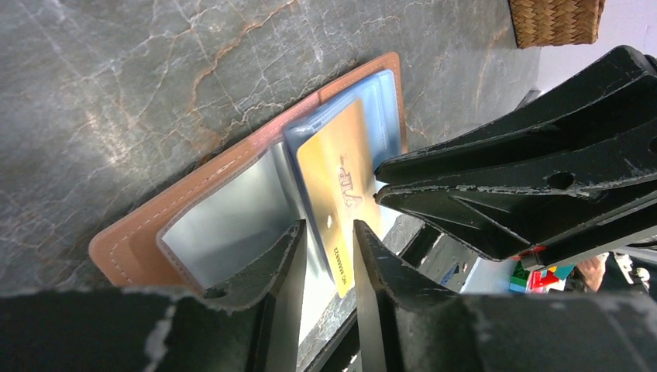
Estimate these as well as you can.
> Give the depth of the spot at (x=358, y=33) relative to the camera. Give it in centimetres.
16 centimetres
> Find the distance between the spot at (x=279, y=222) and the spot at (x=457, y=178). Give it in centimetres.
8 centimetres
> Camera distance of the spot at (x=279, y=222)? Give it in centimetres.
14 centimetres
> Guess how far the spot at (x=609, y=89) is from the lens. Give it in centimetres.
14 centimetres
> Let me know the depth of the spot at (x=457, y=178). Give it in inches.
6 inches
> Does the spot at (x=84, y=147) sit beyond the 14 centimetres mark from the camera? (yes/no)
no
